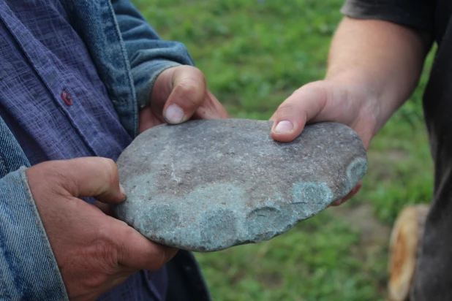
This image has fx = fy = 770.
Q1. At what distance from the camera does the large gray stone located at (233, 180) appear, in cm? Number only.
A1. 78.0

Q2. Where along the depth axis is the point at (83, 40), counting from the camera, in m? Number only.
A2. 0.845

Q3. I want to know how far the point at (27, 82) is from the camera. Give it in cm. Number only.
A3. 76.3

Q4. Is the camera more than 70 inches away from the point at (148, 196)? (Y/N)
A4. N

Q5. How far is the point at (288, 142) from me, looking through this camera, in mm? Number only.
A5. 826

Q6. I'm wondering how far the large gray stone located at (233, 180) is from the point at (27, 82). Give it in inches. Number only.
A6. 9.0

